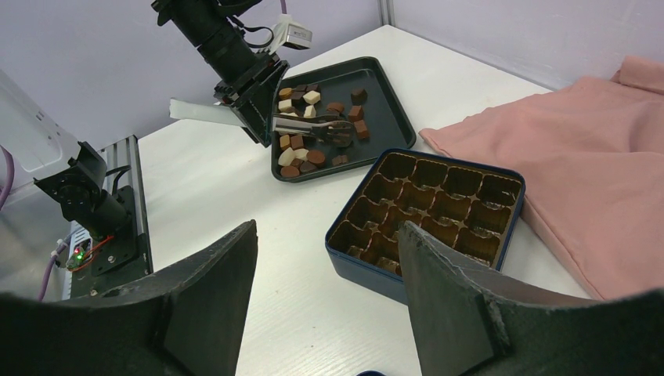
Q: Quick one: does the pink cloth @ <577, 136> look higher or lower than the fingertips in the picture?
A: In the picture, the pink cloth @ <577, 136> appears higher than the fingertips.
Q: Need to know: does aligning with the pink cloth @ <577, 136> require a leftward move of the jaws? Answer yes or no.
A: no
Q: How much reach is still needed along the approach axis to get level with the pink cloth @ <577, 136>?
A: Still 0.242 m.
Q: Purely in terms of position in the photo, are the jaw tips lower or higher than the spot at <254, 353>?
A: The jaw tips are higher in the photo.
